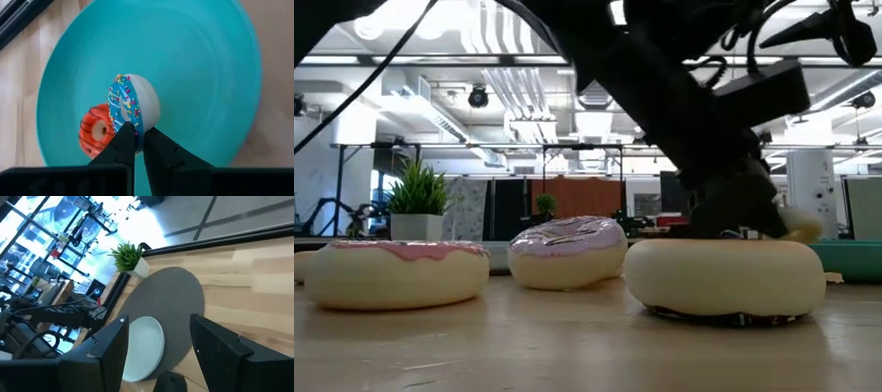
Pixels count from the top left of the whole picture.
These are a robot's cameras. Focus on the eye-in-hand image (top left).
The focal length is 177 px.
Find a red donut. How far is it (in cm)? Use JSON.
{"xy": [95, 130], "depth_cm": 14.0}
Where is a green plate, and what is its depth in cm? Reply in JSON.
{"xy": [205, 65], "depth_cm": 12.9}
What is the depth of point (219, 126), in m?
0.109
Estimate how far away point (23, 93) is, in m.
0.267
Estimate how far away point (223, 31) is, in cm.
12.4
